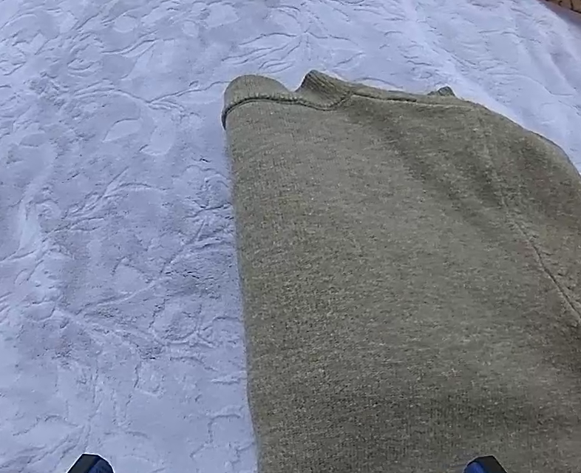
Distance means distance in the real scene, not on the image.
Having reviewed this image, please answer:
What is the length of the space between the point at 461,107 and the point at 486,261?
96 millimetres

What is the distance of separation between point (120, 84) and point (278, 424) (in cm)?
25.8

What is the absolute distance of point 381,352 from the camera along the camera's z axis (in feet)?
0.60

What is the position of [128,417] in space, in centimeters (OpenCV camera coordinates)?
(-7.8, 8.3, 19.4)

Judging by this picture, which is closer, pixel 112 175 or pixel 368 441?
pixel 368 441

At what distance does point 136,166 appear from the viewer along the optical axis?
0.870ft

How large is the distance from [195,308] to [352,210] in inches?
3.59

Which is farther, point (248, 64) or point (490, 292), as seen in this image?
point (248, 64)

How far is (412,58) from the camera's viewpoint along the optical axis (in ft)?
1.04

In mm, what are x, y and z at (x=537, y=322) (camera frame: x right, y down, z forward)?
(116, 35, 189)

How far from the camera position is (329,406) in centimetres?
16.8

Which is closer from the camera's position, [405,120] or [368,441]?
[368,441]

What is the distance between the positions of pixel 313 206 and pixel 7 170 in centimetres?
21.2

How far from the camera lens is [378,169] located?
230 mm

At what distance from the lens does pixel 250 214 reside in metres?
0.22

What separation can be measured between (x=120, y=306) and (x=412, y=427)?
0.15 metres

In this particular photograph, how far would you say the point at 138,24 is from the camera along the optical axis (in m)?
0.33

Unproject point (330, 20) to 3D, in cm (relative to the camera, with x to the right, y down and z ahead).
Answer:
(3.0, -17.4, 33.4)

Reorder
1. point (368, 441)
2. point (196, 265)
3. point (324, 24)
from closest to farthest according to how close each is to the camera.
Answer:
point (368, 441) → point (196, 265) → point (324, 24)

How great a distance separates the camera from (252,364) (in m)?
0.18

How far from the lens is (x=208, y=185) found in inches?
10.06

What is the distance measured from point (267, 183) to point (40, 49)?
26.1cm

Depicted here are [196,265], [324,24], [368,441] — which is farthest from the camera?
[324,24]
